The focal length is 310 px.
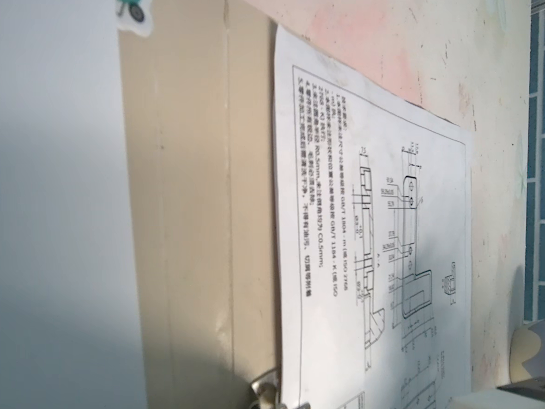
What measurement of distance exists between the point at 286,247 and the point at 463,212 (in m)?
0.215

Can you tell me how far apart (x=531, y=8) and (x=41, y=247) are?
0.657m

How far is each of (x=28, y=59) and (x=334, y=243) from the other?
0.105 metres

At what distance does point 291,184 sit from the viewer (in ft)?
0.358

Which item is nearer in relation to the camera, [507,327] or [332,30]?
[332,30]

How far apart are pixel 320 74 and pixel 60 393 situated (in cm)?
12.2

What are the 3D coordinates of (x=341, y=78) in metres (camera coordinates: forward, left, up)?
(0.136, -0.027, 0.047)

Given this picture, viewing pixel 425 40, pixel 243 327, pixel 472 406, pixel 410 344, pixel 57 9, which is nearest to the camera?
pixel 57 9

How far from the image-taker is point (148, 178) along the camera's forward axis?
0.243 ft

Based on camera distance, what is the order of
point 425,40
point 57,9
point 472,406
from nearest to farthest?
point 57,9
point 472,406
point 425,40

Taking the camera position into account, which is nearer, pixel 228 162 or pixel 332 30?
pixel 228 162

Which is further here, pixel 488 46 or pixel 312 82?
pixel 488 46

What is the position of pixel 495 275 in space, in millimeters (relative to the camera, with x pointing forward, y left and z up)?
(345, -243, -74)

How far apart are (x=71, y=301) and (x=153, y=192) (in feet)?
0.093

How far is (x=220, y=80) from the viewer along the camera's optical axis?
9.1 cm

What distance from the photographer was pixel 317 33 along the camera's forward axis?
0.126m

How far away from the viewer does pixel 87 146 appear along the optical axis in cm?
6.5

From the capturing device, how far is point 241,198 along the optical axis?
0.093 meters

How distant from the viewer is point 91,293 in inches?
2.46

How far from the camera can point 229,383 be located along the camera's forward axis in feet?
0.276

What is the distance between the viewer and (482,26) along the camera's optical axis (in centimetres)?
30.9

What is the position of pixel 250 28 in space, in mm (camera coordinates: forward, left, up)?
(101, 7, 49)
